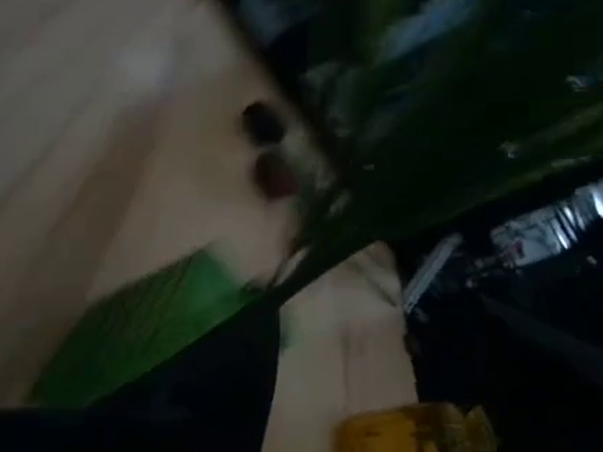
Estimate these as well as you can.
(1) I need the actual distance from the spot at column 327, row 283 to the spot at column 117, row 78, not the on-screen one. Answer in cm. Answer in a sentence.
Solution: The spot at column 117, row 78 lies at a distance from the spot at column 327, row 283 of about 26.3 cm.
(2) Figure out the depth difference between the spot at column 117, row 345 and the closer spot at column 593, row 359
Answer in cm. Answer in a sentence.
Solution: Subtracting the depth of the spot at column 593, row 359 from that of the spot at column 117, row 345 gives 11.2 cm.
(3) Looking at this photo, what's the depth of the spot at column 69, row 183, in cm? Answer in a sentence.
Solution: The spot at column 69, row 183 is at a depth of 22.8 cm.
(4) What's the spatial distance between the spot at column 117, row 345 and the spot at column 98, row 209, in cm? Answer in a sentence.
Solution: The segment joining the spot at column 117, row 345 and the spot at column 98, row 209 has a length of 8.5 cm.
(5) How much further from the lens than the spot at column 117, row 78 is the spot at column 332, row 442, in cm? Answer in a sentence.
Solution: In this image, the spot at column 332, row 442 is behind the spot at column 117, row 78 by roughly 5.3 cm.
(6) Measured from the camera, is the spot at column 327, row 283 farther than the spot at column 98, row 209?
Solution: Yes
